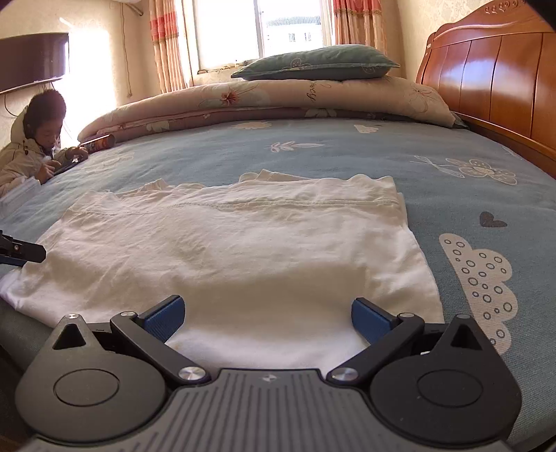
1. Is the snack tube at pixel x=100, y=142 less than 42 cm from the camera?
Nope
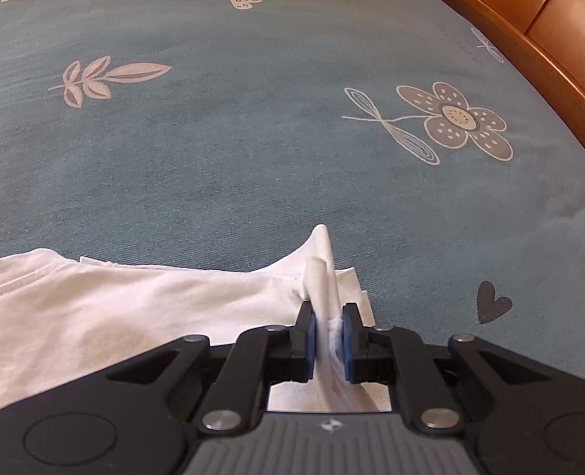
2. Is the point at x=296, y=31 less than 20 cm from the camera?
Nope
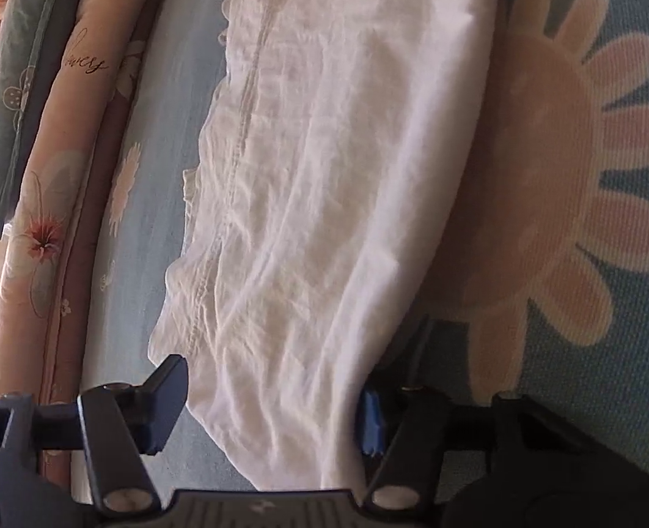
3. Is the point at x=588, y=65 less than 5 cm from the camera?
Nope
